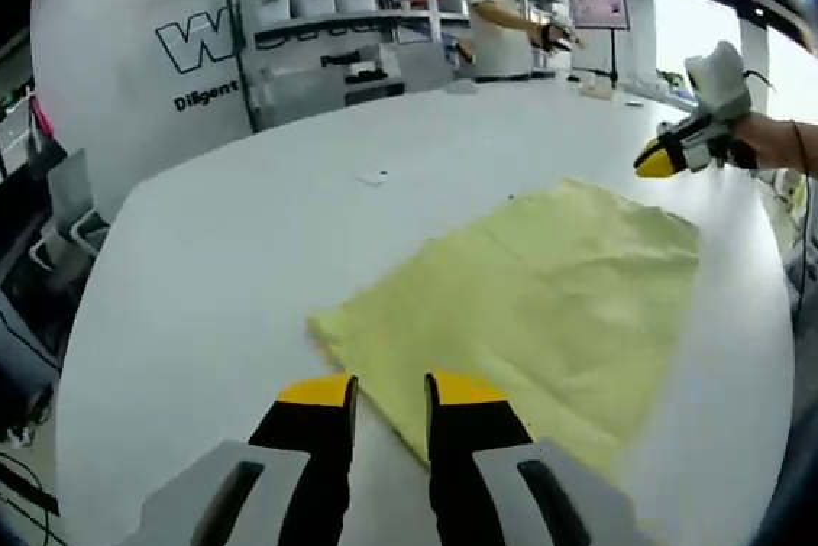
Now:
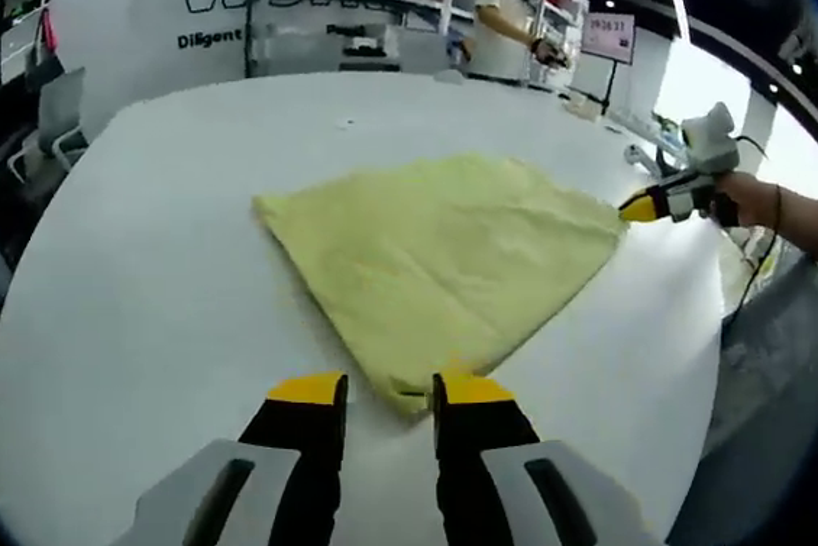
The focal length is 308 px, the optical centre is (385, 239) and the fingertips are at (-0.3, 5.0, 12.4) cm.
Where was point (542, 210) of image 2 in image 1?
[628, 252]
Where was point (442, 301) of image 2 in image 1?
[554, 414]
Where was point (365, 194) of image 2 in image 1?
[432, 281]
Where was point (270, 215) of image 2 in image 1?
[333, 342]
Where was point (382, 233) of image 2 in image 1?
[466, 334]
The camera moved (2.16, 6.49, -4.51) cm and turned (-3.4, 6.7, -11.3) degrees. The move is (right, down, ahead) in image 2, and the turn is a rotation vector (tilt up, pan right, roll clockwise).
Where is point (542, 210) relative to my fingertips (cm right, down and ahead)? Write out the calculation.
Same point in image 1: (628, 252)
Lens distortion: too large to triangulate
Depth: about 29.1 cm
Right of the camera: about 16.4 cm
Down from the camera: about -3.0 cm
From the fingertips = (right, down, depth) - fingertips = (16.4, -3.0, 29.1) - (-0.3, 5.0, 12.4) = (16.7, -8.0, 16.7) cm
Between the fingers? no
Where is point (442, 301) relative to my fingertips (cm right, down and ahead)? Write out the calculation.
Same point in image 1: (554, 414)
Lens distortion: too large to triangulate
Depth: about 18.6 cm
Right of the camera: about 3.5 cm
Down from the camera: about 3.9 cm
From the fingertips = (right, down, depth) - fingertips = (3.5, 3.9, 18.6) - (-0.3, 5.0, 12.4) = (3.8, -1.1, 6.2) cm
Between the fingers? no
